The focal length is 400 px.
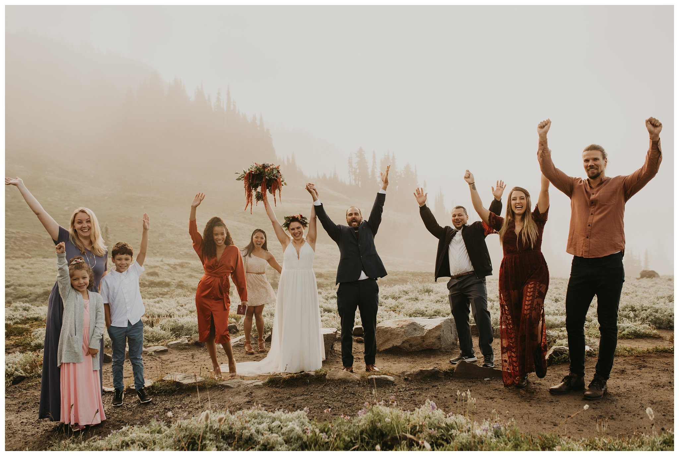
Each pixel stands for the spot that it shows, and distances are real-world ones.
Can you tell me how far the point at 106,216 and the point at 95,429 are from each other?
61262 mm

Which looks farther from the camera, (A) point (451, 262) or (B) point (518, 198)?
(A) point (451, 262)

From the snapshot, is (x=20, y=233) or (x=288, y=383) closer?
(x=288, y=383)

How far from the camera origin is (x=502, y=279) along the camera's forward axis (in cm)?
564

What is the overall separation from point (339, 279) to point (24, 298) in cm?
2673

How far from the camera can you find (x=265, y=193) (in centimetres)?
694

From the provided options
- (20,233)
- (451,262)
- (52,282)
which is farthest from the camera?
(20,233)

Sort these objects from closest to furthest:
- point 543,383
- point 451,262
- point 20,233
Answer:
point 543,383 → point 451,262 → point 20,233

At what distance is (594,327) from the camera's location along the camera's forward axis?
33.3ft

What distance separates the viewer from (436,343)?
823 cm

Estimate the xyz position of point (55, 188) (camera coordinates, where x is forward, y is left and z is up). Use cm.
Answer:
(6569, 4659, 647)

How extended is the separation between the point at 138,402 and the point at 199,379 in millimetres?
920

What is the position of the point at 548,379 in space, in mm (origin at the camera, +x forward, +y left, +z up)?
(5922, -3092, -2236)

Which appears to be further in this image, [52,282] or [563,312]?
[52,282]

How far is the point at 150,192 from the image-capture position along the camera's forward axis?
76.4m

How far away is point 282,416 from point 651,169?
17.3 ft

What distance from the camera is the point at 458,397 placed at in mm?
5234

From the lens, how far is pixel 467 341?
22.3ft

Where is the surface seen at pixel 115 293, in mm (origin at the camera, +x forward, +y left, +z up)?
(5398, 3024, -890)

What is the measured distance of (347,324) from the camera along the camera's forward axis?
20.9ft

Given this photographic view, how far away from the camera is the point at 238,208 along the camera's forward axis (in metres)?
72.2

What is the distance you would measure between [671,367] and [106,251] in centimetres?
861

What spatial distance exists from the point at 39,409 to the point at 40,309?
48.7 feet
